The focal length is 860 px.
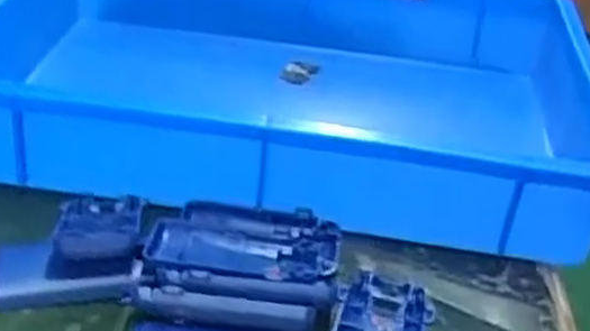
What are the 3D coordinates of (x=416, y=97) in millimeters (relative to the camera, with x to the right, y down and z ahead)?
(107, -61, 759)

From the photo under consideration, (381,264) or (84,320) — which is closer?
(84,320)

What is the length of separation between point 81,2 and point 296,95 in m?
0.200

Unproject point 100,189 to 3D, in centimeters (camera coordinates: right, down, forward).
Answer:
(-11.8, 1.4, 52.1)

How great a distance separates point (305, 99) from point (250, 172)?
0.231m

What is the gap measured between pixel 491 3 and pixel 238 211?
0.323m

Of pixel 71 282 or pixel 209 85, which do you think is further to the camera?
pixel 209 85

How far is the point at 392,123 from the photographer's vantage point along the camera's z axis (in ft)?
2.528

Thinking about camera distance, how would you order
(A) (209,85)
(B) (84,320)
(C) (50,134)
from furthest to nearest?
1. (A) (209,85)
2. (C) (50,134)
3. (B) (84,320)

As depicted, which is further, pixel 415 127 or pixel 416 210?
pixel 415 127

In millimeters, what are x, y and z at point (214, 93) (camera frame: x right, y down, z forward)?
(-69, -61, 726)

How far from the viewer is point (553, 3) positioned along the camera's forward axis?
0.709 m

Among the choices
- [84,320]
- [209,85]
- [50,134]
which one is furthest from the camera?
[209,85]

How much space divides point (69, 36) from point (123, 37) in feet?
0.152

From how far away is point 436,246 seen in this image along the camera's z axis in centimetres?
53.0

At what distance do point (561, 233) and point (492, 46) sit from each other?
0.849 ft

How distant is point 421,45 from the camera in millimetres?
734

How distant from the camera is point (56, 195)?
0.532m

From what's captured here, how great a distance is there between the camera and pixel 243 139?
48.2cm

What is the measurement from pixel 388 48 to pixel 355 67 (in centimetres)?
3.3

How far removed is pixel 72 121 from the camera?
19.32 inches

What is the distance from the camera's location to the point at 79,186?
1.718 ft

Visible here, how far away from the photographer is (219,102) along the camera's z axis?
73.0 centimetres
